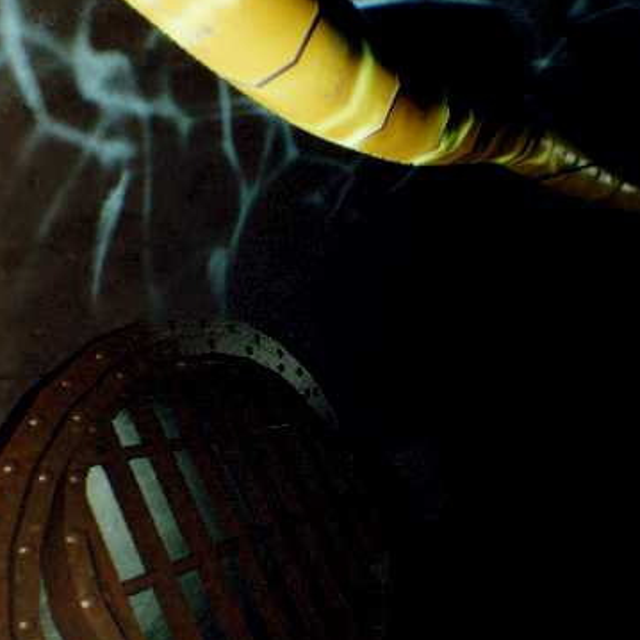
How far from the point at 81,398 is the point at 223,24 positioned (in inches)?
87.2

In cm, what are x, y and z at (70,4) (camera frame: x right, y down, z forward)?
(-93, -119, 264)

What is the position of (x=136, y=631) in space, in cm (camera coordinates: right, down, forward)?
(-88, 154, 275)

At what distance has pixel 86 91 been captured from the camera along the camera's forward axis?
2.93 meters

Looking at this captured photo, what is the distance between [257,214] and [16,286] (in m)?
1.52

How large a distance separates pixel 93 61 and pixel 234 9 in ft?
4.70

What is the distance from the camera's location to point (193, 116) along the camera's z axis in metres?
3.32

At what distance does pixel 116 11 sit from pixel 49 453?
6.59 ft

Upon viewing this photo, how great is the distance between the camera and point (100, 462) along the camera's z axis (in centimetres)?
327

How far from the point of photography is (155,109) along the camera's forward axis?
317 cm

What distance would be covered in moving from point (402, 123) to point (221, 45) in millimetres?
814

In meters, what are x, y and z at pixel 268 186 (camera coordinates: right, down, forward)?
(-0.29, -0.82, 3.98)

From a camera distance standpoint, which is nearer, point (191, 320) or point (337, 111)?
point (337, 111)

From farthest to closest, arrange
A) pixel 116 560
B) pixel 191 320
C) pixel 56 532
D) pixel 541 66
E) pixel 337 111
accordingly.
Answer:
1. pixel 116 560
2. pixel 191 320
3. pixel 541 66
4. pixel 56 532
5. pixel 337 111

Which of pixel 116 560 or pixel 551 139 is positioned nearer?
pixel 551 139

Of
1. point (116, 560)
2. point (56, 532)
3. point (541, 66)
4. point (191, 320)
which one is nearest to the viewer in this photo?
point (56, 532)

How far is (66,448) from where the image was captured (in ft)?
10.1

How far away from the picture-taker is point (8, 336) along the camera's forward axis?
3136 millimetres

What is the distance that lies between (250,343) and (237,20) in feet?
9.15

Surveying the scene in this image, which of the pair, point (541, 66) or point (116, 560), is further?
point (116, 560)

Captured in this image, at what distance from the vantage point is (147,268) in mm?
3645

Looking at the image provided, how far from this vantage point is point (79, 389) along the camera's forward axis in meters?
3.27

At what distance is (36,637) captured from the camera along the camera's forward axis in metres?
2.75
